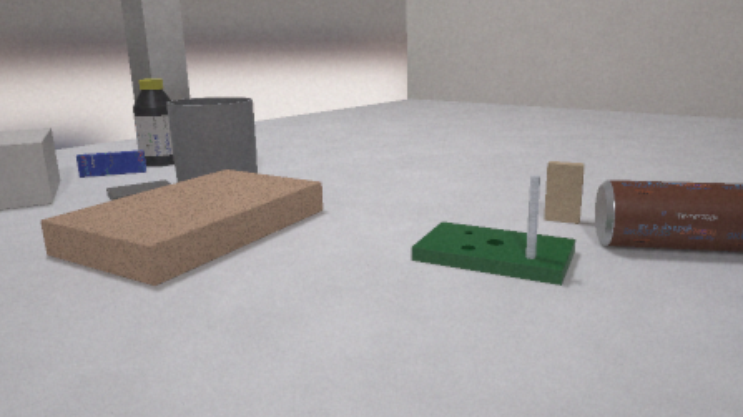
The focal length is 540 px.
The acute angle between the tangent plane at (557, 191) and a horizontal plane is 90 deg.
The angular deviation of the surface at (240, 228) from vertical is 0 deg.
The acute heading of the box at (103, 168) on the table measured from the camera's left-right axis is 18 deg.
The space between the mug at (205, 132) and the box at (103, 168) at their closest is 6.6 centimetres.
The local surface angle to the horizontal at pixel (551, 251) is 0 deg.
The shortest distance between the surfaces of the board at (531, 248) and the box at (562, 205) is 7.1 centimetres.
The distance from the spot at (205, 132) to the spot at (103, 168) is 20.2 centimetres.
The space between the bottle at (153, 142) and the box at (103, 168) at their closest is 2.4 centimetres.
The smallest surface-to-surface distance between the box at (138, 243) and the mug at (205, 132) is 1.7 centimetres.
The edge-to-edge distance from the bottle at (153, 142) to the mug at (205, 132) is 6.9 centimetres.
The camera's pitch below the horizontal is 17 deg.
